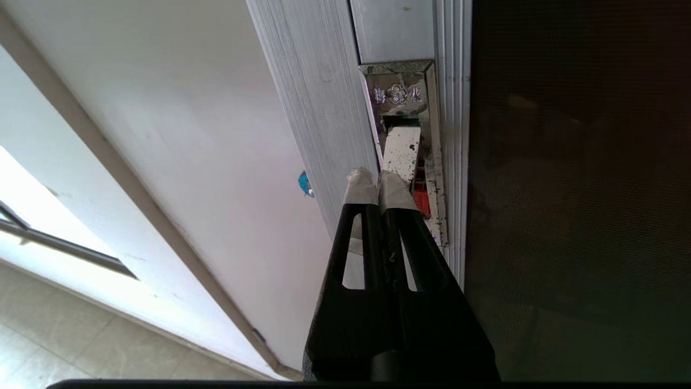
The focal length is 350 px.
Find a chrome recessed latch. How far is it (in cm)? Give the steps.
Position in the image: (404, 149)
Edges: (378, 157), (440, 152)
Apparent span = √((440 − 378)² + (157 − 152)²) = 62 px
Physical span ≈ 2.6 cm
Distance = focal length × physical span ÷ apparent span = 350 × 2.6 ÷ 62 = 14.7 cm
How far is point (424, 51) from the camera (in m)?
0.12
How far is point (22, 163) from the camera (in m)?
0.92
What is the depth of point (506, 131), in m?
0.13
